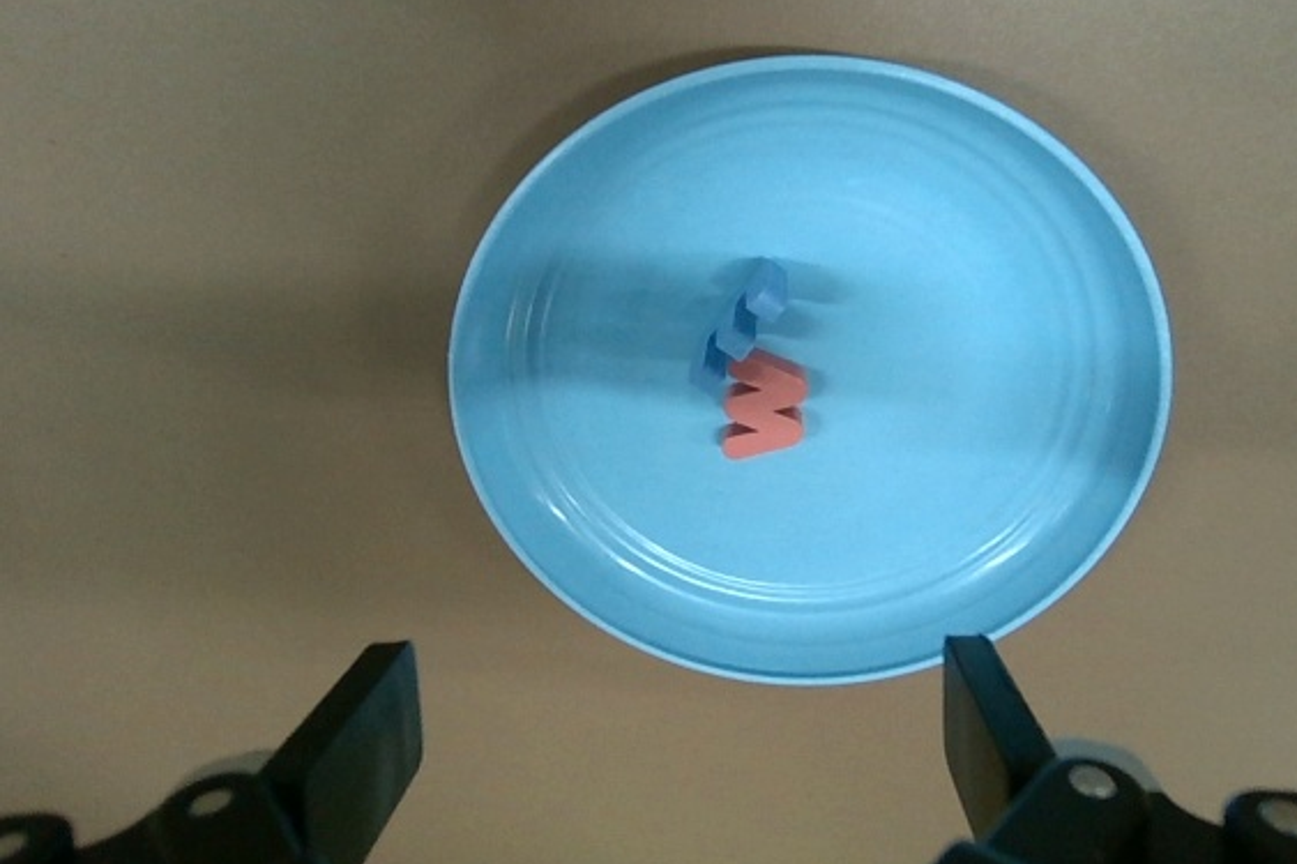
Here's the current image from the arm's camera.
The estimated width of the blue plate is 19.5 cm.
